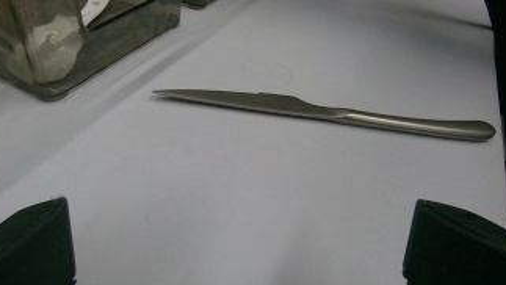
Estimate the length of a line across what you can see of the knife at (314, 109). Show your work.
Real size: about 22.8 cm
Opposite edges: (159, 89), (494, 133)
Apparent size = sqrt((494 - 159)^2 + (133 - 89)^2) = 338 px
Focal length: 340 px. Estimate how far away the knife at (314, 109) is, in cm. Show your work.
Distance = focal length * real size / apparent size = 340 * 22.8 / 338 = 22.9 cm
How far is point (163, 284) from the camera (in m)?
0.144
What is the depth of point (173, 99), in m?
0.226
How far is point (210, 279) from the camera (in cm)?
14.8
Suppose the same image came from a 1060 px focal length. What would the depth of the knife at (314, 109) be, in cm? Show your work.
Distance = focal length * real size / apparent size = 1060 * 22.8 / 338 = 71.5 cm
